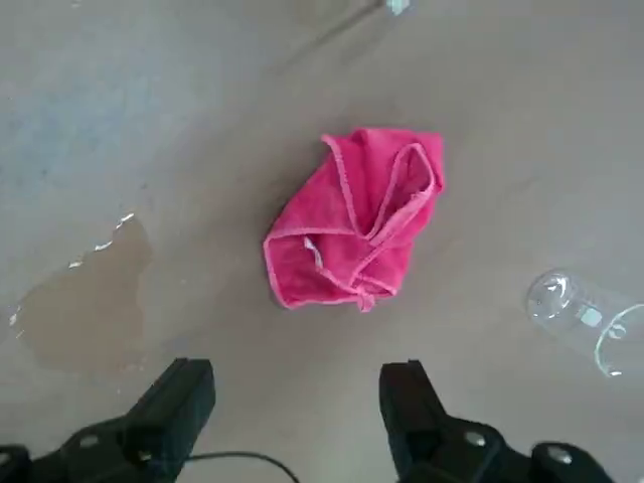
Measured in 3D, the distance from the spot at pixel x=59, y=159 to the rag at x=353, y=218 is 22.7 centimeters.
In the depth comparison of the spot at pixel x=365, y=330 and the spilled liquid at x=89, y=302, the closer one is the spilled liquid at x=89, y=302.
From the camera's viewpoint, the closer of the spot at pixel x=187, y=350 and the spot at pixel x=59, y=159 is the spot at pixel x=59, y=159.
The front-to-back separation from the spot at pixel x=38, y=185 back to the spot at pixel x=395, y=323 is 12.4 centimeters.
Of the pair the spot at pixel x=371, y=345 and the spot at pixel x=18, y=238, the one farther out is the spot at pixel x=371, y=345.
